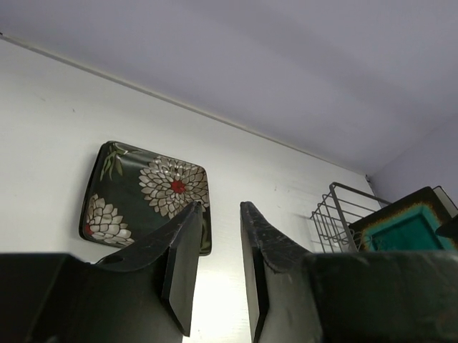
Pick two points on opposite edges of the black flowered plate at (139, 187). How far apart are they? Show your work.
True span ≈ 19.4 cm
Edge pixels: (86, 188), (209, 211)
Span in pixels = √((209 - 86)² + (211 - 188)²) = 125 px
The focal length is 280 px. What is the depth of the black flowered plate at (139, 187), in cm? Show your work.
Distance = focal length · true span / span in pixels = 280 · 19.4 / 125 = 43.5 cm
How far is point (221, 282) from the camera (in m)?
0.447
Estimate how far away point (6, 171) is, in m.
0.384
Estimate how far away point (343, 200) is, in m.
0.771
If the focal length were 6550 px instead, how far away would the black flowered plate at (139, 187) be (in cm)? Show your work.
Distance = focal length · true span / span in pixels = 6550 · 19.4 / 125 = 1016.6 cm
